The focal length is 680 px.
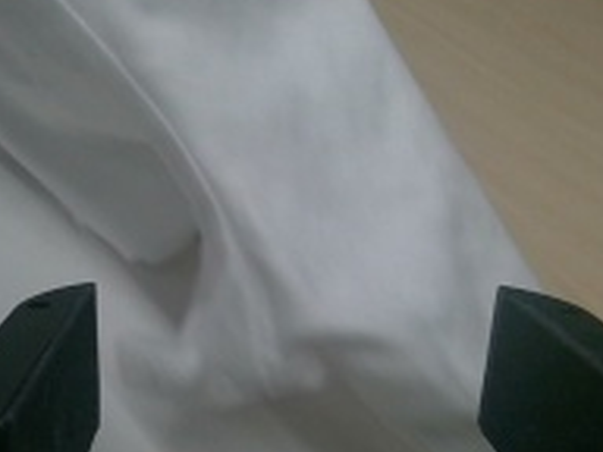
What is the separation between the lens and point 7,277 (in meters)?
0.169

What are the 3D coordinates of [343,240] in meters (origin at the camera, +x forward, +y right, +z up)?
(0.159, 0.009, -0.003)

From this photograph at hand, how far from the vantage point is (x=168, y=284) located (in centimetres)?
18.4

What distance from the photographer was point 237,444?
0.505 ft

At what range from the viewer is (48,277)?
173 mm

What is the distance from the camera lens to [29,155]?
0.619ft

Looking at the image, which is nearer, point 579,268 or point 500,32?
point 579,268

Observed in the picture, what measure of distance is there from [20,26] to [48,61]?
10 mm

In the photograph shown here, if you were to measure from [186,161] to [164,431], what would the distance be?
61 millimetres

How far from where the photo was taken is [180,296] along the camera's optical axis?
0.597ft

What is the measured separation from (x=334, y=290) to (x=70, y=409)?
0.069 meters

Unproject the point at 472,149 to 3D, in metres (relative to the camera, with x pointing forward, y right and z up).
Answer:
(0.281, 0.066, 0.030)

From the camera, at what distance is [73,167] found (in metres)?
0.182

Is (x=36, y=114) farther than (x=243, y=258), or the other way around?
(x=36, y=114)

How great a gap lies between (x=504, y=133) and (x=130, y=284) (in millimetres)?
184

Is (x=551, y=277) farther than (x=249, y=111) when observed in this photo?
Yes

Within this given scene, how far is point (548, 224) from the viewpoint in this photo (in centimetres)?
25.8

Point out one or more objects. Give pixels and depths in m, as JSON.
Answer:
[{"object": "cloth", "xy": [190, 139], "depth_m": 0.147}]
